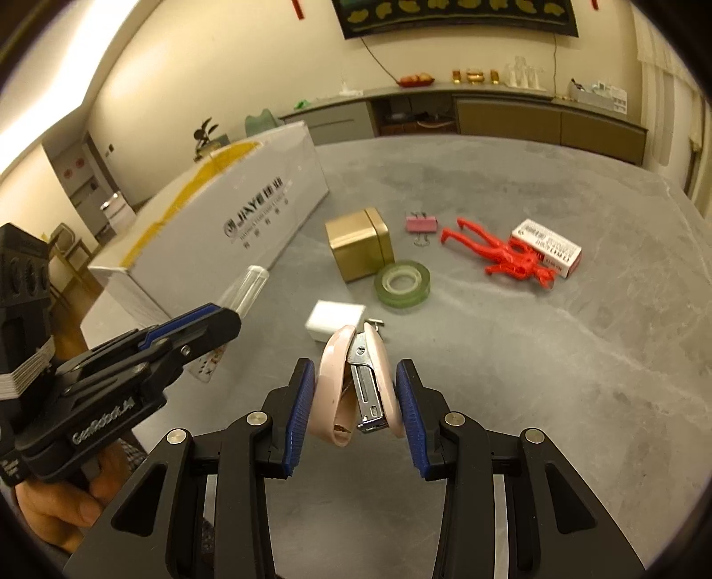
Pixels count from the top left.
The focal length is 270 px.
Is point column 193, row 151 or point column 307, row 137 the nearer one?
Point column 307, row 137
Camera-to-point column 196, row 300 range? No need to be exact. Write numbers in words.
Twenty-one centimetres
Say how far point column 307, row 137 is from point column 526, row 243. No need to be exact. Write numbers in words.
Thirty centimetres
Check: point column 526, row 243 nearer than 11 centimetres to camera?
No
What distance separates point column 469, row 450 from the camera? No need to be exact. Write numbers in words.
Six centimetres
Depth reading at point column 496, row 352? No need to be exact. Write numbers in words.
Seventeen centimetres
